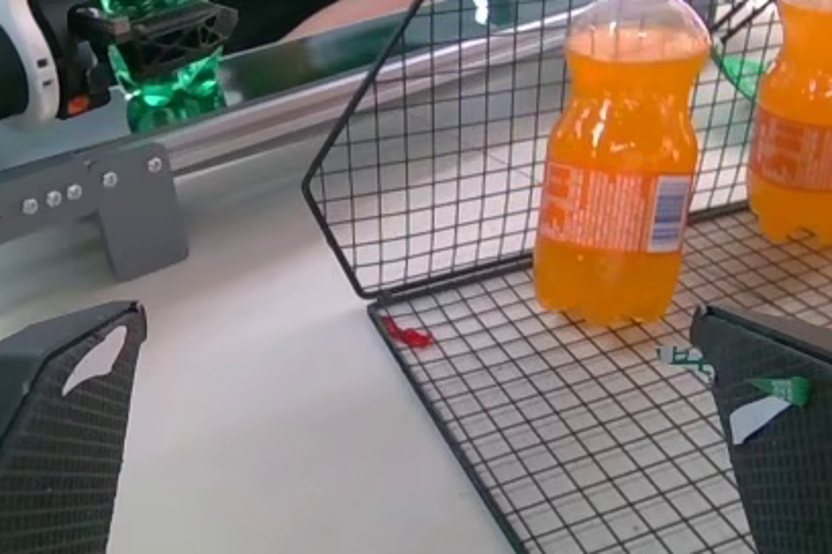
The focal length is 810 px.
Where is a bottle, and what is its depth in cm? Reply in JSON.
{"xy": [620, 149], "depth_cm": 31.3}
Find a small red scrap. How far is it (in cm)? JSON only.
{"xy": [408, 337], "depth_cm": 35.9}
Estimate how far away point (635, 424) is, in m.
0.301
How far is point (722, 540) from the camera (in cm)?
25.4
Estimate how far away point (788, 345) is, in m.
0.081
